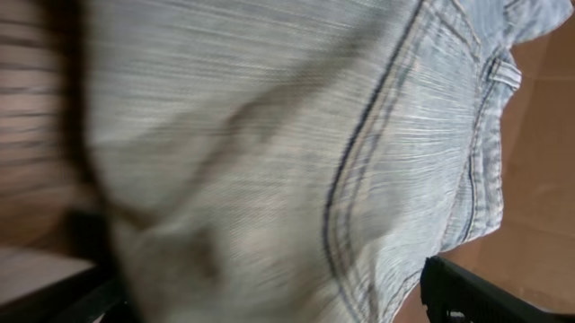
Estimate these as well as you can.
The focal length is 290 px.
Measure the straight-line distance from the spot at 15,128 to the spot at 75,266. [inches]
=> roughly 1.6 inches
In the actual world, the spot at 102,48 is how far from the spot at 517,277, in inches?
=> roughly 33.8 inches
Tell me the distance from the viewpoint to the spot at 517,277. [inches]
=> roughly 25.7 inches
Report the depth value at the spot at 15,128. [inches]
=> roughly 2.6 inches
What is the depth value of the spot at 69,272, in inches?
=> roughly 3.2 inches
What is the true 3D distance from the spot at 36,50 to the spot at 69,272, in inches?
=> roughly 2.3 inches
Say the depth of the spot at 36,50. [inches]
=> roughly 2.5 inches
